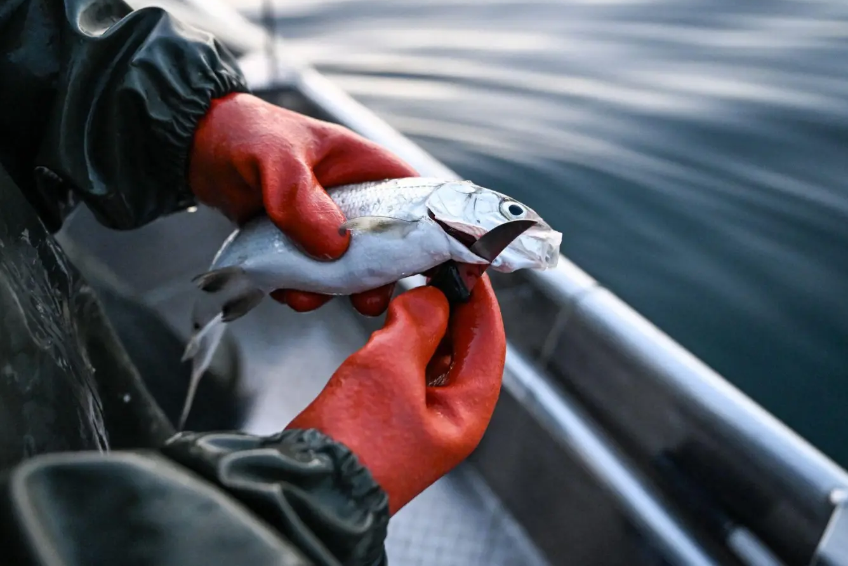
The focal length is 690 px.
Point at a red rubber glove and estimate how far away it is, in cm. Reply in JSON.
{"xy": [404, 398], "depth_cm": 42.4}
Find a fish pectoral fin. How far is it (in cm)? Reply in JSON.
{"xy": [377, 224], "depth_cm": 53.3}
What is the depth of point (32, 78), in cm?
51.1
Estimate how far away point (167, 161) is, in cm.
58.1
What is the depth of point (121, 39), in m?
0.524
